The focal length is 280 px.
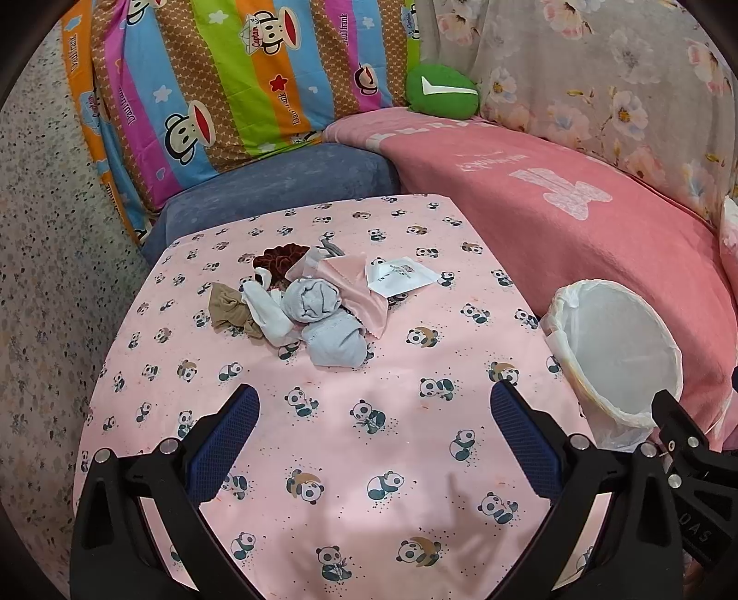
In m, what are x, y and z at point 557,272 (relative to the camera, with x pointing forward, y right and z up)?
(0.466, 0.353, 0.059)

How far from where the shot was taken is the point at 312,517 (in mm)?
187

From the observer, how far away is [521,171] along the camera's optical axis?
576mm

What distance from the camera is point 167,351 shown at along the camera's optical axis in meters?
0.322

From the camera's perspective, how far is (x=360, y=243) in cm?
45.4

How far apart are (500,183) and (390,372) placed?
18.49 inches

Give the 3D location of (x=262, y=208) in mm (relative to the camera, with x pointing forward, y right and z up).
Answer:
(659, -289, 241)

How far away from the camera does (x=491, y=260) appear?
0.410 meters

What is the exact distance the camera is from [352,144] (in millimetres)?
907

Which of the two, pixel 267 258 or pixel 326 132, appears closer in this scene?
pixel 267 258

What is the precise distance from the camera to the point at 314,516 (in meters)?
0.188

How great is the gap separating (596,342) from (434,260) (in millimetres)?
341

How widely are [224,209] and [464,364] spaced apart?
2.173ft

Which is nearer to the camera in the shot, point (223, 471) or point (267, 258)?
point (223, 471)

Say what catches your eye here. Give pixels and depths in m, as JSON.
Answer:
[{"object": "panda cloth", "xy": [323, 462], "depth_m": 0.225}]

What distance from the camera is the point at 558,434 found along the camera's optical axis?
70 millimetres

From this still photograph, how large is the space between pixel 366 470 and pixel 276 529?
10.1 centimetres

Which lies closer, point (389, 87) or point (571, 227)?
point (571, 227)
